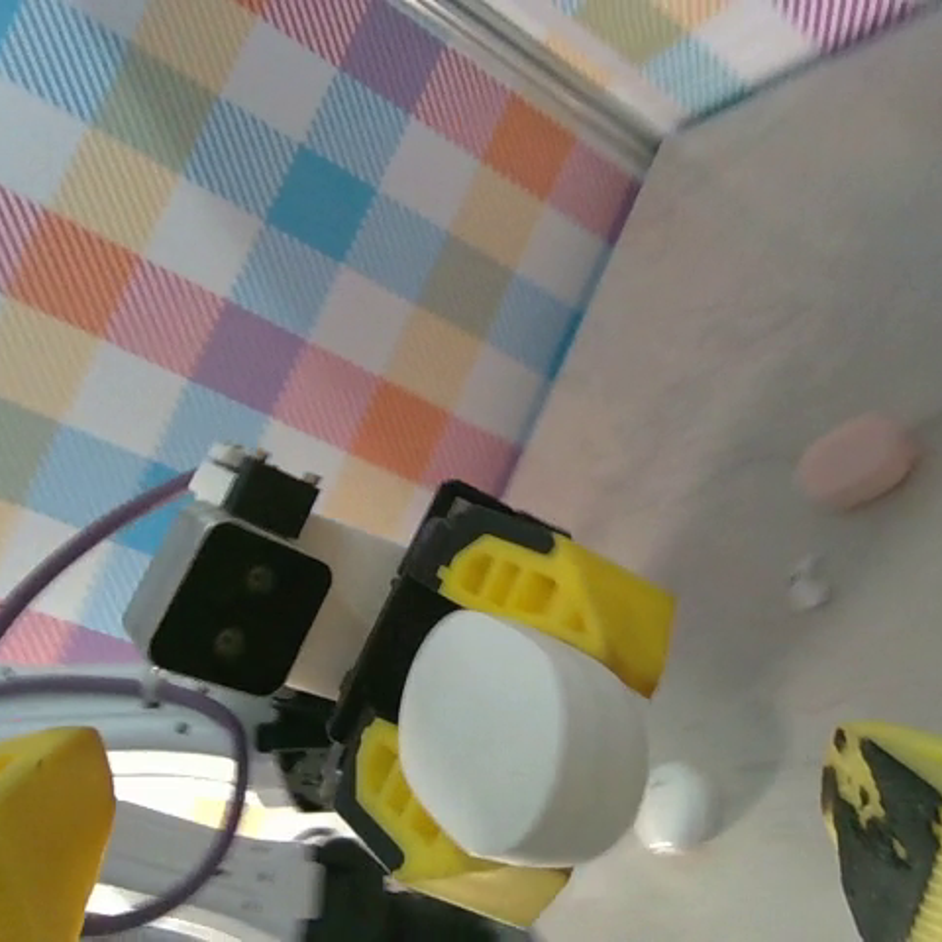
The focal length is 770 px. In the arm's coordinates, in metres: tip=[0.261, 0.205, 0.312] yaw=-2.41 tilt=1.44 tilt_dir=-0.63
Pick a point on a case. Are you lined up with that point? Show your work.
Case: at (521, 736)
Going straight down, the gripper lands: right of the picture
Gap right in the picture ≈ -0.022 m
Gap up in the picture ≈ 0.023 m
Picture right, in the arm's axes = (cos(yaw), sin(yaw)) = (cos(-2.41), sin(-2.41)) = (-0.744, -0.668)
Picture up, in the arm's axes = (-sin(yaw), cos(yaw)) = (0.668, -0.744)
Move = gap right × picture right + gap up × picture up = -0.022 × (-0.744, -0.668) + 0.023 × (0.668, -0.744) = (0.032, -0.002) m
Target = tip + move = (0.261, 0.205) + (0.032, -0.002) = (0.293, 0.203) m
Length of the move = √(0.032² + (-0.002)²) = 0.032 m
Lined up (within 0.02 m)? 0.032 ≥ 0.02, so no
